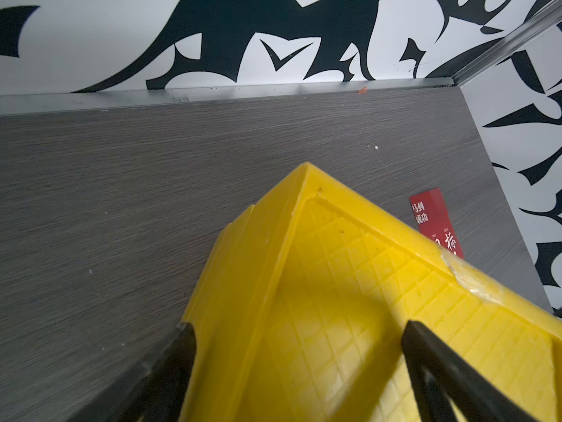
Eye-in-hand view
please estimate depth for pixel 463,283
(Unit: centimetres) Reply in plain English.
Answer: Pixel 463,283 sits about 11.4 cm away.
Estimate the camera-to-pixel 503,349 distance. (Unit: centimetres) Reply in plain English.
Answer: It's 11.6 cm away.
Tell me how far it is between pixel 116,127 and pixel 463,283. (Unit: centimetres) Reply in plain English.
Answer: My estimate is 34.5 cm.
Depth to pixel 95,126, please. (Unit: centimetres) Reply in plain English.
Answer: About 26.9 cm.
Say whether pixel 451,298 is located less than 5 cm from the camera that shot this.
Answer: nope
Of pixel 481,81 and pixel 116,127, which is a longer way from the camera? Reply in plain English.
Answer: I'd go with pixel 481,81.
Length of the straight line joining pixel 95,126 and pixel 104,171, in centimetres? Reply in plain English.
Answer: About 5.0 cm, straight-line.
